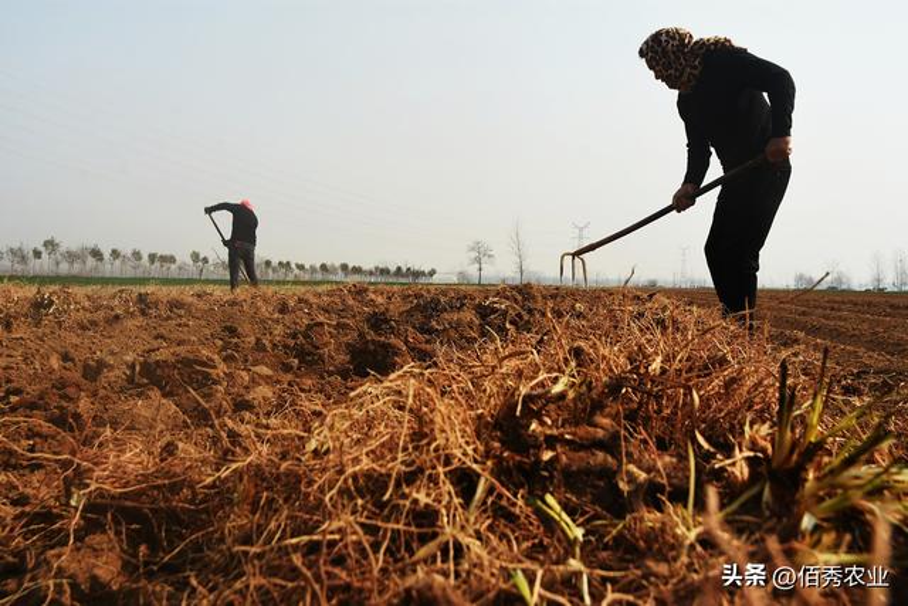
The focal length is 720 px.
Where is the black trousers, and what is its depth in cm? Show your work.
Position in the image: (744, 234)
Opposite edges: (722, 311), (762, 166)
Span in pixels = √((762 - 722)² + (311 - 166)²) = 150 px
Physical span ≈ 73.1 cm
Depth = focal length · physical span / span in pixels = 720 · 73.1 / 150 = 350.9 cm
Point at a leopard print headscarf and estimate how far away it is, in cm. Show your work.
Position in the image: (678, 56)
Opposite edges: (640, 57), (734, 47)
Span in pixels = √((734 - 640)² + (57 - 47)²) = 95 px
Physical span ≈ 47.2 cm
Depth = focal length · physical span / span in pixels = 720 · 47.2 / 95 = 357.7 cm
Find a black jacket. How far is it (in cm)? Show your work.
Position in the image: (734, 109)
Opposite edges: (684, 182), (769, 63)
Span in pixels = √((769 - 684)² + (182 - 63)²) = 146 px
Physical span ≈ 72.4 cm
Depth = focal length · physical span / span in pixels = 720 · 72.4 / 146 = 357.0 cm
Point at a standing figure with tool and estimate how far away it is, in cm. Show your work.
Position in the image: (734, 141)
Opposite edges: (711, 39), (751, 328)
Span in pixels = √((751 - 711)² + (328 - 39)²) = 292 px
Physical span ≈ 144.1 cm
Depth = focal length · physical span / span in pixels = 720 · 144.1 / 292 = 355.3 cm
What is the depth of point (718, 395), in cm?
219.8
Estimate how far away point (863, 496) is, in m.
1.756
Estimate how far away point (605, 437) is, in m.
2.002
